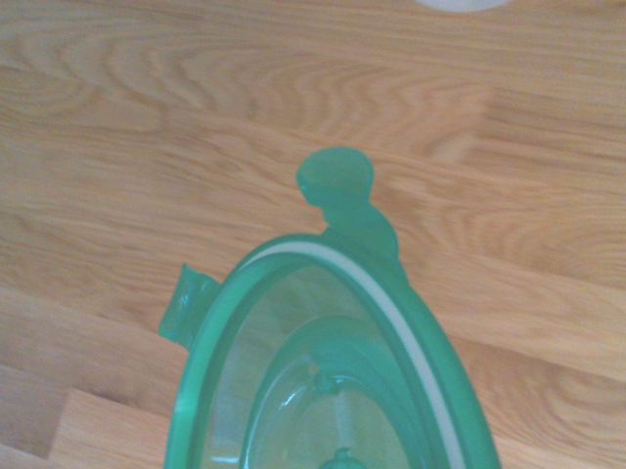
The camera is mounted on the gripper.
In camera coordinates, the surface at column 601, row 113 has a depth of 35 centimetres.
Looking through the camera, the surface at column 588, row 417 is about 34 centimetres away.
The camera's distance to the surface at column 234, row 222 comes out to 39 centimetres.
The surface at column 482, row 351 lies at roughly 35 centimetres from the camera.
